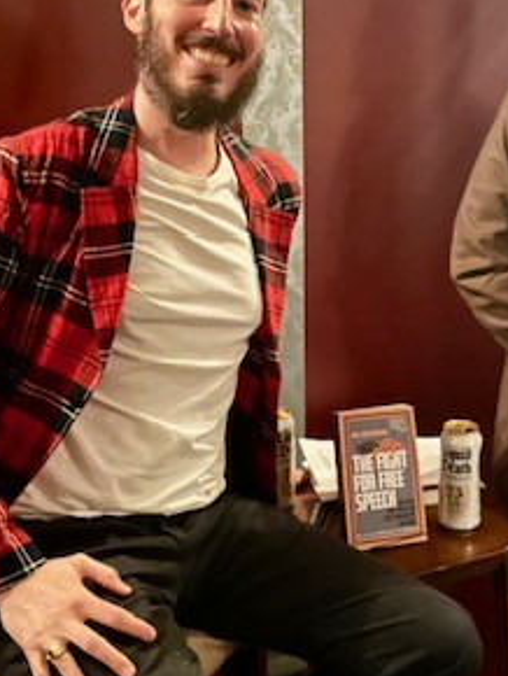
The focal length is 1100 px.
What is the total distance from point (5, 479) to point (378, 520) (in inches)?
24.3

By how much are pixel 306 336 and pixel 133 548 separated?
73 cm

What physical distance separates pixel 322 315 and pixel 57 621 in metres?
0.99

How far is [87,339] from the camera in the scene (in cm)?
153

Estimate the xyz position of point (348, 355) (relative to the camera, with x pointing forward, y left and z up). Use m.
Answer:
(2.23, -0.19, -0.04)

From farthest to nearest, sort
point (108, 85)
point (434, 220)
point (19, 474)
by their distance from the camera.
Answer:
point (434, 220) > point (108, 85) > point (19, 474)

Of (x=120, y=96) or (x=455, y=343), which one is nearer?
(x=120, y=96)

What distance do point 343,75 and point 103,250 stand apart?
2.48ft

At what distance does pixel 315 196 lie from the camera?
83.0 inches

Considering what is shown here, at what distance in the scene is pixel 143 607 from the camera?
4.86ft

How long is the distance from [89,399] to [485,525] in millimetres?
730

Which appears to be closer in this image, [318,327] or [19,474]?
[19,474]

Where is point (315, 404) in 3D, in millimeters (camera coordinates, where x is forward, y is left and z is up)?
(2237, -127, -135)

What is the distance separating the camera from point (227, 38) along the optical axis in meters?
1.64

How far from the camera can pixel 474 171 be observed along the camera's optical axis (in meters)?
1.98

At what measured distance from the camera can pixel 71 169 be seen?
1527 millimetres

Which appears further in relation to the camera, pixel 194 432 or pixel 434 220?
pixel 434 220

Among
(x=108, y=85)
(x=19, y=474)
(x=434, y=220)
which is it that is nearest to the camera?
(x=19, y=474)

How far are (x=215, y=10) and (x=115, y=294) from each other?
0.46 meters

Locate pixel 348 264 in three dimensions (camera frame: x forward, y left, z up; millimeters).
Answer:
(2178, -188, 146)

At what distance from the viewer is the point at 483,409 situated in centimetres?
240

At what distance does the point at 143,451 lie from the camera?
5.24 feet

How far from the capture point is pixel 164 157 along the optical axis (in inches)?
66.0
